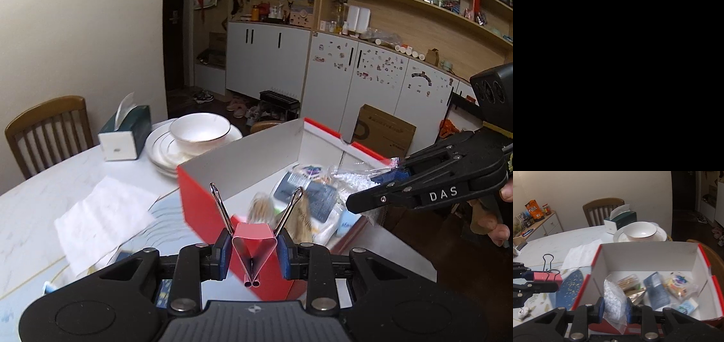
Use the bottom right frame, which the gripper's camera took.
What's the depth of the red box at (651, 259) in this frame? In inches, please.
Looks like 14.2 inches.

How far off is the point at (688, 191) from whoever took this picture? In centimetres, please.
232.5 centimetres from the camera.

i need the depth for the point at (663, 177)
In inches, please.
It's about 40.1 inches away.

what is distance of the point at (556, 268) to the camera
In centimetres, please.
Depth: 48.4 centimetres.

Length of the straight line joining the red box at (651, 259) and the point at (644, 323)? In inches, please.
About 12.1 inches.

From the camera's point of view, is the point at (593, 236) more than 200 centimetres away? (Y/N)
N

